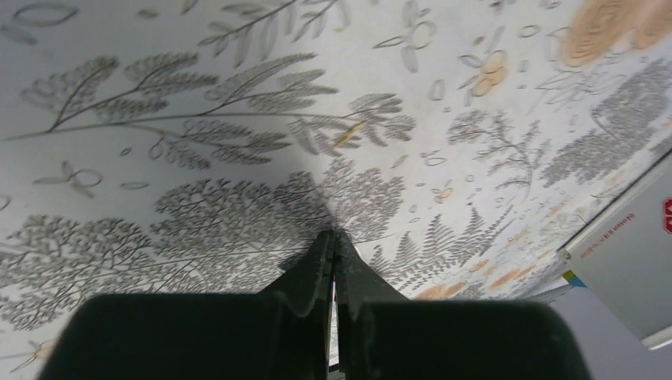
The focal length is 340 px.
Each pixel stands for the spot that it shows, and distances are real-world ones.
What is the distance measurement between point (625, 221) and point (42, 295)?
1.438ft

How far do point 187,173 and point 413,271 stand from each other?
0.595 feet

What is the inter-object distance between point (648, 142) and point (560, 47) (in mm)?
195

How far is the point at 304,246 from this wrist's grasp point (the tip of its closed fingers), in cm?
1.4

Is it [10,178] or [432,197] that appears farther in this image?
[432,197]

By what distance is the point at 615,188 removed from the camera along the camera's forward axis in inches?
12.10

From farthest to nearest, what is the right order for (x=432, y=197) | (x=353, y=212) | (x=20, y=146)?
1. (x=432, y=197)
2. (x=353, y=212)
3. (x=20, y=146)

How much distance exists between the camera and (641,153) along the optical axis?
0.265 m

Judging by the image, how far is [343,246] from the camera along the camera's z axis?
0.391ft

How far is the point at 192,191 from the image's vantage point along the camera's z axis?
0.339 feet

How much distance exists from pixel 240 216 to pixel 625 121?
0.233m

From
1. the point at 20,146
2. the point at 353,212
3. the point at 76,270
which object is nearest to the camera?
the point at 20,146

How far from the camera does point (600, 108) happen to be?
178 mm

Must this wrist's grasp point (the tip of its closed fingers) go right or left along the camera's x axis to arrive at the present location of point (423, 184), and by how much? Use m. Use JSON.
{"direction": "right", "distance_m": 0.042}

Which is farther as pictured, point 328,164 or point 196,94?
point 328,164

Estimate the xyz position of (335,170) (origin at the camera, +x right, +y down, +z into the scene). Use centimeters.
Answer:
(-0.1, -0.8, 12.5)

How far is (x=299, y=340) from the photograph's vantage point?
0.051 metres

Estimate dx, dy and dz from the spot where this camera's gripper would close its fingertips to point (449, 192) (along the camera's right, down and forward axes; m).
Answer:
(0.060, -0.019, 0.027)

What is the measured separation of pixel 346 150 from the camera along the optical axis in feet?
0.392

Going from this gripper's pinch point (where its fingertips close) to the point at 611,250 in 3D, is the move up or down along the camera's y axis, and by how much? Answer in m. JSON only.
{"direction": "down", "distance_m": 0.040}

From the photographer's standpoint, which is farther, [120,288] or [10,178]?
[120,288]

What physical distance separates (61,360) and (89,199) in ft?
0.245

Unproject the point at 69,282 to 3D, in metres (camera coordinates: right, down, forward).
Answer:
(-0.087, 0.029, 0.109)

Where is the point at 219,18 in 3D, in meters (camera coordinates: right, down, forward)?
(-0.025, -0.037, 0.072)

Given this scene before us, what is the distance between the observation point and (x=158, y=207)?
0.103 meters

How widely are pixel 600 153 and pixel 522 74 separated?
0.147m

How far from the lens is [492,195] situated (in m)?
0.201
